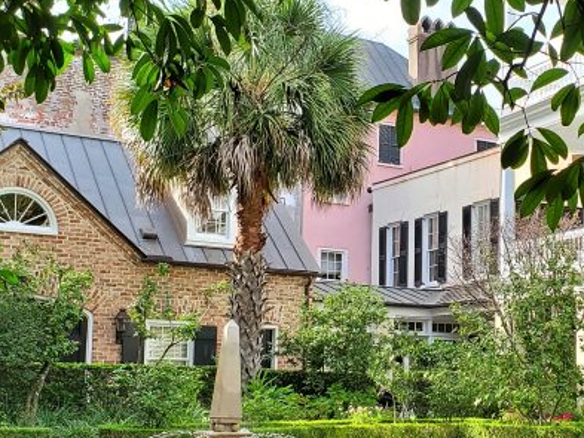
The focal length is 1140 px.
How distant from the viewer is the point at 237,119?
66.0 ft

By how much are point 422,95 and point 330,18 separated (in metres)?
18.7

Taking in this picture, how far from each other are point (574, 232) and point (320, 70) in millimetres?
5918

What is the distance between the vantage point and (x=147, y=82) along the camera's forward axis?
12.7ft

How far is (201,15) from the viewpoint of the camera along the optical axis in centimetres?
376

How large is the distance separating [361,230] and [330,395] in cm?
1344

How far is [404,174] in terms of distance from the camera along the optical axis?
34.4m

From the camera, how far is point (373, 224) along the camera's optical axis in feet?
115

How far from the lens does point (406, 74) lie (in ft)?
128

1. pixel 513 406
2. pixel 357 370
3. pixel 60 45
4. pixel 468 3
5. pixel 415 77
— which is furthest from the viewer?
pixel 415 77

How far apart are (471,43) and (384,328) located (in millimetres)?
21836

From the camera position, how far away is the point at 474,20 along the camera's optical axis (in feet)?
7.25

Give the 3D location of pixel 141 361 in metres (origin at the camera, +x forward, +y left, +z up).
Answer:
(22.61, 2.94, -2.80)

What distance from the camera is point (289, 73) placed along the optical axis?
20.3 metres

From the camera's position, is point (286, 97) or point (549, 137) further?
point (286, 97)

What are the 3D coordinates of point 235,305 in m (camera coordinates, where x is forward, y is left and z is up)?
(20.81, 1.02, -1.56)

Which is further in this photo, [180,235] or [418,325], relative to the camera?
[418,325]

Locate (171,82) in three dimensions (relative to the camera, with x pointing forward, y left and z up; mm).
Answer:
(3895, 410, 467)

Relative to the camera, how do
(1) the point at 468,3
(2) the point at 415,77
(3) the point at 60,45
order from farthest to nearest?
1. (2) the point at 415,77
2. (3) the point at 60,45
3. (1) the point at 468,3

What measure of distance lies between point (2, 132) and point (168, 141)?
4873mm

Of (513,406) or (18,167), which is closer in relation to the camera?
(513,406)

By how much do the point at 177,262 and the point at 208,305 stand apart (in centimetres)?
122

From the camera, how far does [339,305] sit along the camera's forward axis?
23.5m
